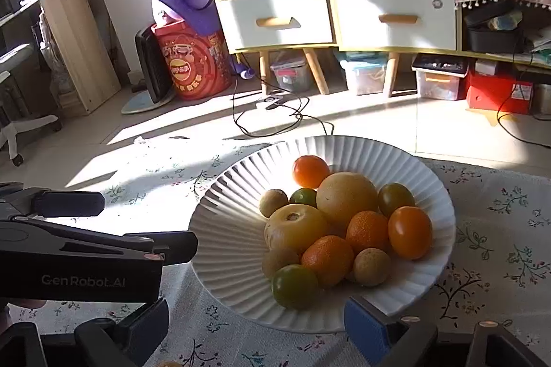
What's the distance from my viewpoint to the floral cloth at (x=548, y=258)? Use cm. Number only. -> 22.2
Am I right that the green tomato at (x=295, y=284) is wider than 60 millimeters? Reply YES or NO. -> NO
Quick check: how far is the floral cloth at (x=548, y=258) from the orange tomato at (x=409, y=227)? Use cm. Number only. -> 14.4
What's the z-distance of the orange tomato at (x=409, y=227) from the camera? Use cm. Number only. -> 22.2
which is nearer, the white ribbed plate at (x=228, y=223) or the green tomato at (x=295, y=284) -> green tomato
